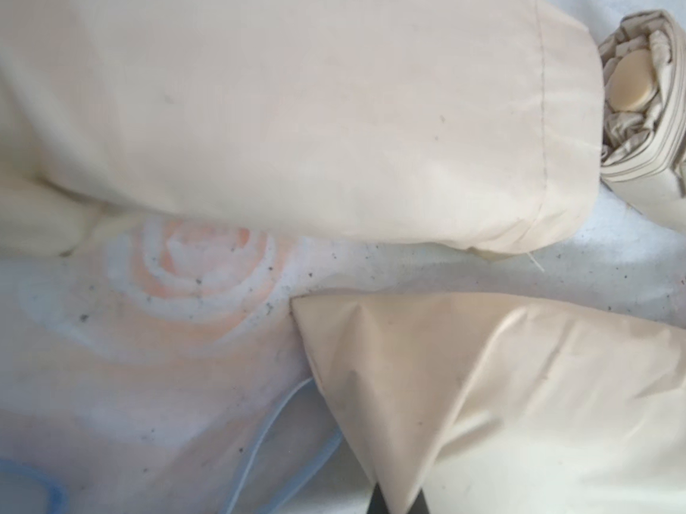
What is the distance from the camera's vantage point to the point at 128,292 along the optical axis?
0.093 meters

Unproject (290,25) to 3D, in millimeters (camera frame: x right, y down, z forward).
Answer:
(-9, -41, 80)

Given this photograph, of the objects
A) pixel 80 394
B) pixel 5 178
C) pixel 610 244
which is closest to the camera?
pixel 5 178

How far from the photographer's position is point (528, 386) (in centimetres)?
9.2

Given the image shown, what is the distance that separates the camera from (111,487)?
0.291ft

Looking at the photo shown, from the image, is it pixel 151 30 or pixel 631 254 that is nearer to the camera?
pixel 151 30

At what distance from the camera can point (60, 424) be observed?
8.6 centimetres

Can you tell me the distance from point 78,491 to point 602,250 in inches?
8.28

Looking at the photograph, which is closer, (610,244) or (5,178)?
(5,178)

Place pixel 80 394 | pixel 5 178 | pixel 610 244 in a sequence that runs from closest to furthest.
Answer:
pixel 5 178 → pixel 80 394 → pixel 610 244

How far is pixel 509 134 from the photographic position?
110 mm

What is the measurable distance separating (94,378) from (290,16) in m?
0.078

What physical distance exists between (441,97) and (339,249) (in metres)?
0.047

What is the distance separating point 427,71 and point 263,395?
86mm

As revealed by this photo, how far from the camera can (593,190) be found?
0.128 metres

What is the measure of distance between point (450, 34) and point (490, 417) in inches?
3.53

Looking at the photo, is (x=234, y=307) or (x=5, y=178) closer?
(x=5, y=178)

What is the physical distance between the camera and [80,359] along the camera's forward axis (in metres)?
0.088

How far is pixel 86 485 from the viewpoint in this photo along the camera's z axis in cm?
8.7

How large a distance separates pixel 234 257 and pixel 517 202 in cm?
7.9

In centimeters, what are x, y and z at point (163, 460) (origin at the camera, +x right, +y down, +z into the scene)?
(-3.9, 4.2, 9.3)

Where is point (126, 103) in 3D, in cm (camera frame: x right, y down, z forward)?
(-3.2, -2.2, 6.8)

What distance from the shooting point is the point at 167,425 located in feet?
0.309
